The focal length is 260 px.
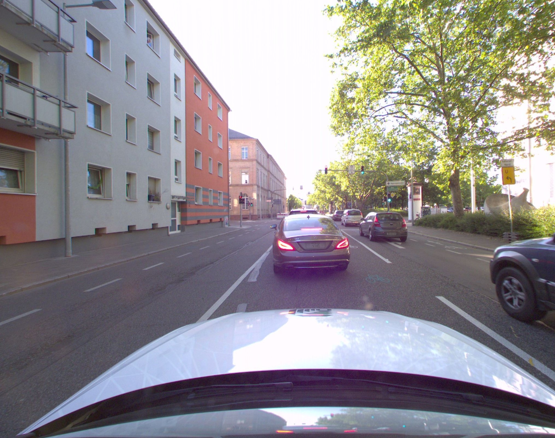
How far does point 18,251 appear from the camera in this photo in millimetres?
8857

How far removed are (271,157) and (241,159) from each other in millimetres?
14691

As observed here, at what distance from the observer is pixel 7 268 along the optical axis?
8.30 meters

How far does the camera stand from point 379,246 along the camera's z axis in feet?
35.2

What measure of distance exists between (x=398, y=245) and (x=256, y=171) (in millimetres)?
36626

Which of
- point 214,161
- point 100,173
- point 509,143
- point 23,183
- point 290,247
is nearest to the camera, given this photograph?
point 290,247

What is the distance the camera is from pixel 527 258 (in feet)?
10.3

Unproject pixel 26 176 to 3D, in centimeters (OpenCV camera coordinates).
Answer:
(-771, -134, 915)

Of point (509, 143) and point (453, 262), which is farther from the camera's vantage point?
point (509, 143)

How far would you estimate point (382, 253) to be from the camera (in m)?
8.73

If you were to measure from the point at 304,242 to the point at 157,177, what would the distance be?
41.1 feet

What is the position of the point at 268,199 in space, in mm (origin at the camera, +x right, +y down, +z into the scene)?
(-1674, -4087, 56857)

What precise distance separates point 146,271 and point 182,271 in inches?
42.9

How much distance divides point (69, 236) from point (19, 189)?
1.95 metres

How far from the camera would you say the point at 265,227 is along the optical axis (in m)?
25.9

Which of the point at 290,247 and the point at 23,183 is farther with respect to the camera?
the point at 23,183

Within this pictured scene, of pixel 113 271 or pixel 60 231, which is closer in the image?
pixel 113 271

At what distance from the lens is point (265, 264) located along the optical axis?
25.7ft

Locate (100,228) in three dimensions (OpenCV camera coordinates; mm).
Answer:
(-7278, 367, 11966)

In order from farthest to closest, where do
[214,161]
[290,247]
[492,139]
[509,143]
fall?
[214,161] > [492,139] > [509,143] > [290,247]

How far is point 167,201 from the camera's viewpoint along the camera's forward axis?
16590mm

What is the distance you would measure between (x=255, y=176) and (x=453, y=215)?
109ft

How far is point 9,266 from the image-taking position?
8.64 metres
